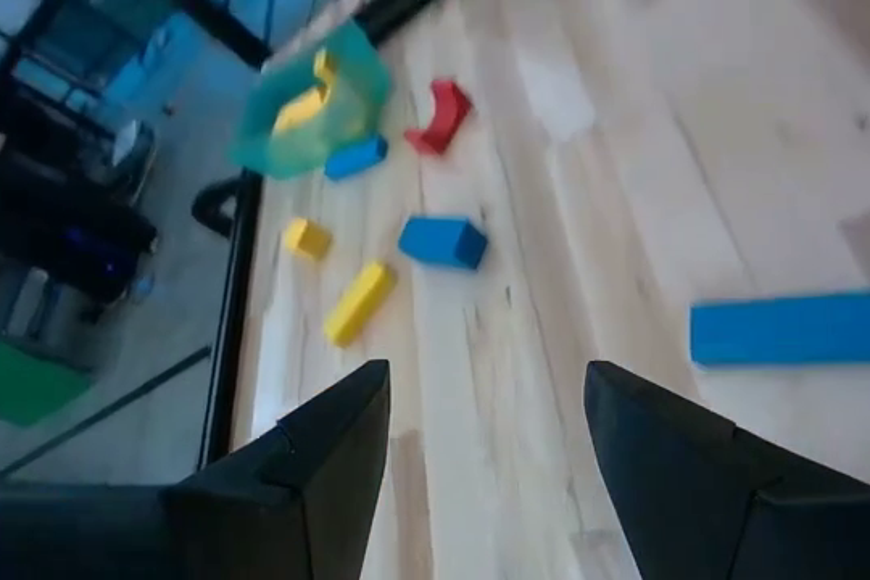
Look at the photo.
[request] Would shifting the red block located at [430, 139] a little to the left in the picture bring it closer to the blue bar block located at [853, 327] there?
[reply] No
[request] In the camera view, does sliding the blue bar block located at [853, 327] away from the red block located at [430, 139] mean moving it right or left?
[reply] Right
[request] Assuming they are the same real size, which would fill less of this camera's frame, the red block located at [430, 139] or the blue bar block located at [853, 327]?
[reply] The red block
